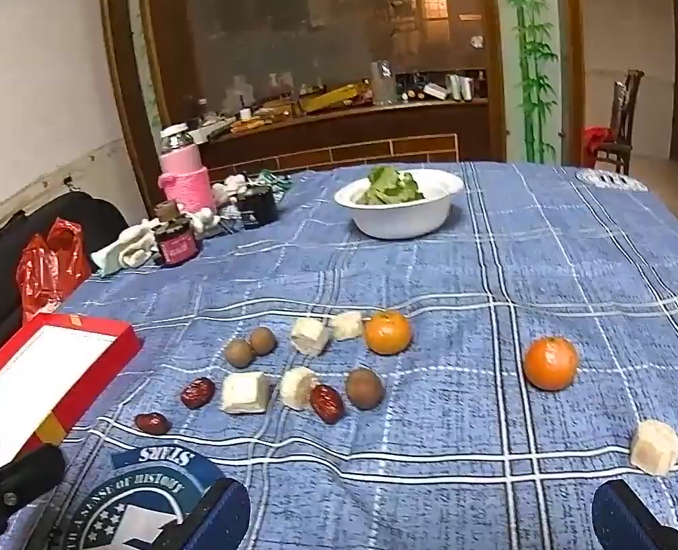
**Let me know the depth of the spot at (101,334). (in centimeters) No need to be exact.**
42cm

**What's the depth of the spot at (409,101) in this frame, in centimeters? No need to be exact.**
126cm

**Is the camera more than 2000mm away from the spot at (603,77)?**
yes

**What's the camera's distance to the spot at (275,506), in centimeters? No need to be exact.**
20cm

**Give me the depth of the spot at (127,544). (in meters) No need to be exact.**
0.19m

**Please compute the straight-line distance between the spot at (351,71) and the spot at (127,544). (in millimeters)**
1493mm

